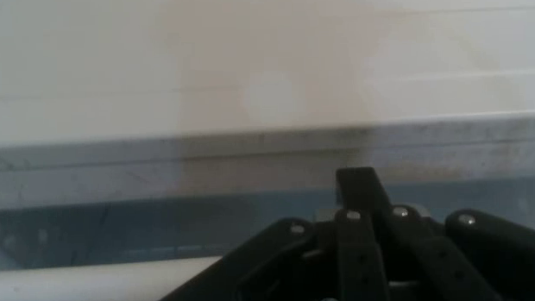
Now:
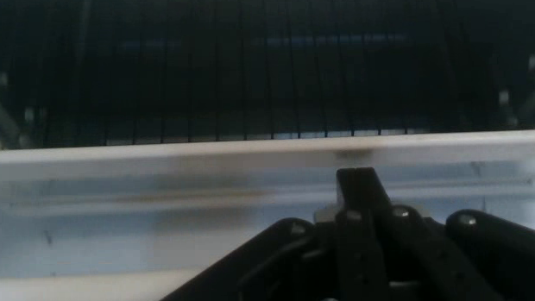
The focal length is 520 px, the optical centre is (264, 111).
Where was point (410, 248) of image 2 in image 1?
on the gripper
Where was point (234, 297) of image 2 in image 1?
on the gripper
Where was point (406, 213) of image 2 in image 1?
on the gripper
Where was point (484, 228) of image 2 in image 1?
on the gripper
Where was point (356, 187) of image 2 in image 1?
on the gripper
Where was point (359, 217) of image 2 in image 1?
on the gripper
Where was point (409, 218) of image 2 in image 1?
on the gripper
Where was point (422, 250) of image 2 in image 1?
on the gripper
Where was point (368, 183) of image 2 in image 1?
on the gripper
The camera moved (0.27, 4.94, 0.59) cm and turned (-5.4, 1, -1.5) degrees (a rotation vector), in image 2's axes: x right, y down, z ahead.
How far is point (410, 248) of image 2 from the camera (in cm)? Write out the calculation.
Match in image 1: it moves with the camera, so can't triangulate
Estimated depth ≈ 11.6 cm
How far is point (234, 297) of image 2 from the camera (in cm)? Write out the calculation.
Match in image 1: it moves with the camera, so can't triangulate
Estimated depth ≈ 10.5 cm
